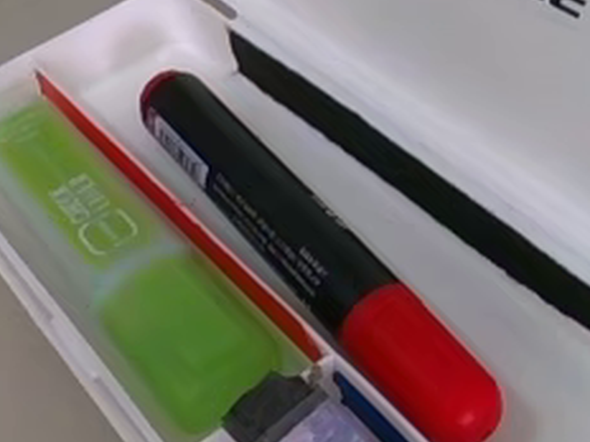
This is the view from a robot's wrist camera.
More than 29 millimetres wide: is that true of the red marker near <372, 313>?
No
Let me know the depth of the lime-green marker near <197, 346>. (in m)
0.209 metres
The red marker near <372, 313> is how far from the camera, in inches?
8.0 inches
